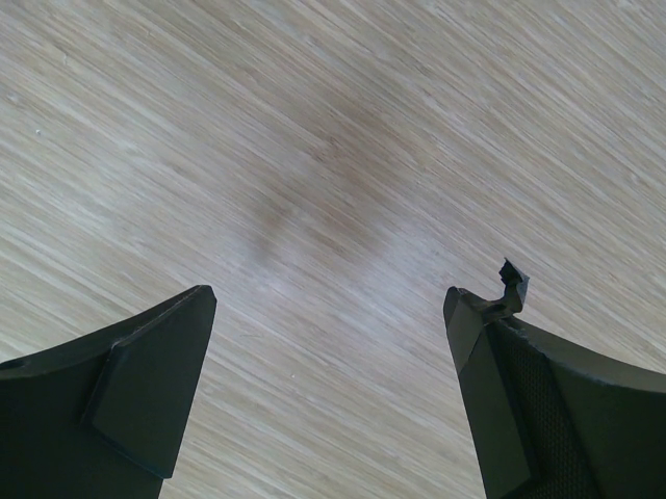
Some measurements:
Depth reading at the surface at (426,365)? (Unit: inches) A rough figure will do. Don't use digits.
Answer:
Ten inches.
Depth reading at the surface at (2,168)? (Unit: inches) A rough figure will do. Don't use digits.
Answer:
Nine inches.
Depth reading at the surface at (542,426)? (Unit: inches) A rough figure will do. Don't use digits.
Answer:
Three inches.
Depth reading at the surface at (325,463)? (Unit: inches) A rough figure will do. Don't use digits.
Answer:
Eleven inches.
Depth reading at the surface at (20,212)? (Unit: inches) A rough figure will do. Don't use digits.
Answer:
Nine inches.
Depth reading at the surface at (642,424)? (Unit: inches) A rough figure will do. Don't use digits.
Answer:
Two inches.
